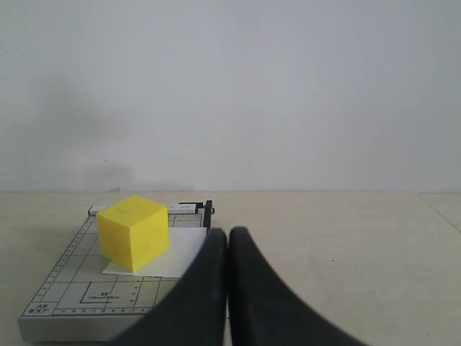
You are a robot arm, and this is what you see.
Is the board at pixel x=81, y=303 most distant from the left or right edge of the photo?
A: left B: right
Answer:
B
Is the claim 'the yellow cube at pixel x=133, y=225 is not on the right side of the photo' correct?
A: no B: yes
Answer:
B
